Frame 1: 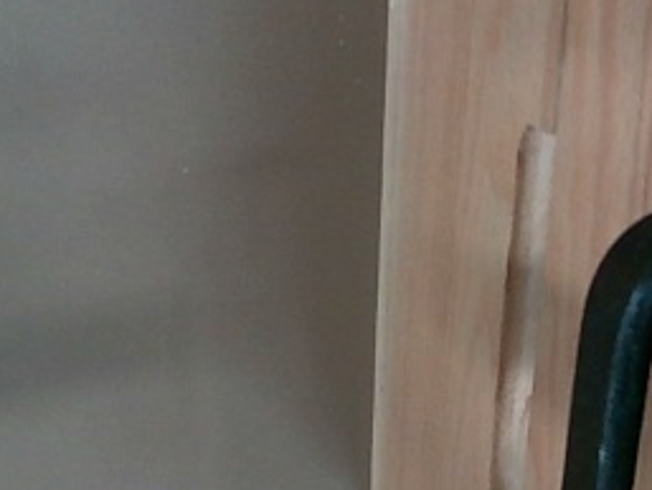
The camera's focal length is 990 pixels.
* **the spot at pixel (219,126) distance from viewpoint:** 39 centimetres
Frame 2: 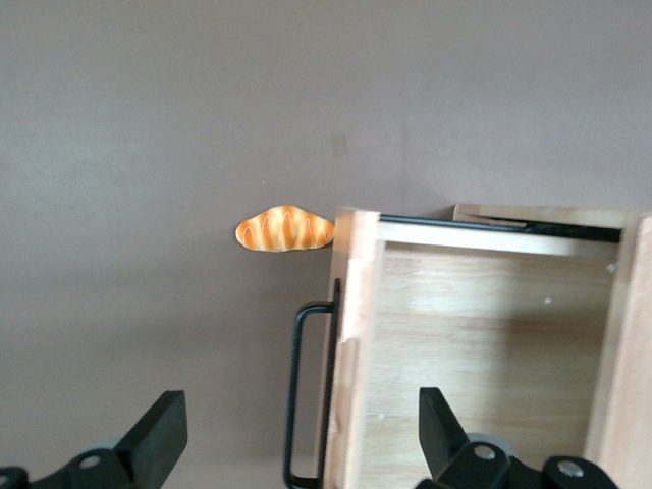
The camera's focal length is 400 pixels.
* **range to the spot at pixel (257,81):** 54 centimetres
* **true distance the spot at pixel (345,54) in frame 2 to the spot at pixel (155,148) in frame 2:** 29 centimetres
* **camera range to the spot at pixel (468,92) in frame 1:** 30 centimetres
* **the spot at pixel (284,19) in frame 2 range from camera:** 53 centimetres
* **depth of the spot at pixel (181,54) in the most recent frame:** 52 centimetres
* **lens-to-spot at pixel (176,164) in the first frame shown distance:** 39 centimetres
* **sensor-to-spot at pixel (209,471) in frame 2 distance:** 60 centimetres
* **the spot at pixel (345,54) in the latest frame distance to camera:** 54 centimetres
